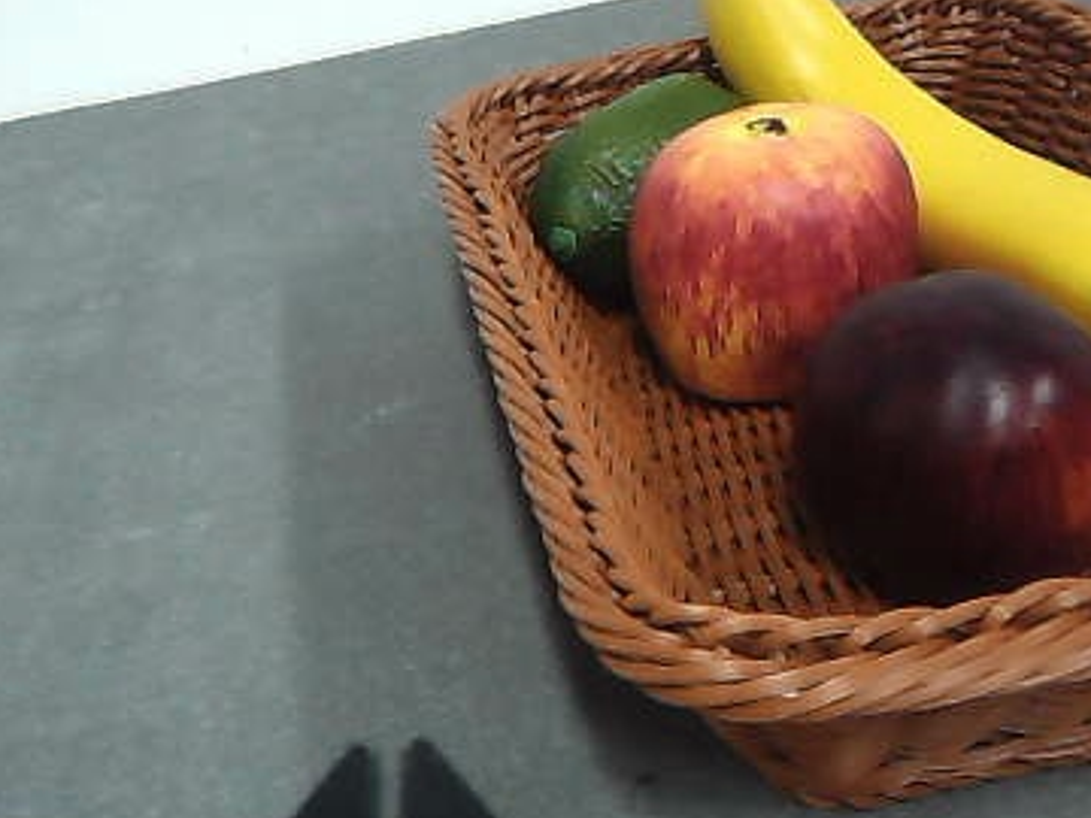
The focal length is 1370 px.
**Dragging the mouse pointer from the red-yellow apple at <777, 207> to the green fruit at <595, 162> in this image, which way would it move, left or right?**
left

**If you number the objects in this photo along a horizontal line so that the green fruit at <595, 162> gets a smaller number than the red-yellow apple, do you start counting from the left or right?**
left

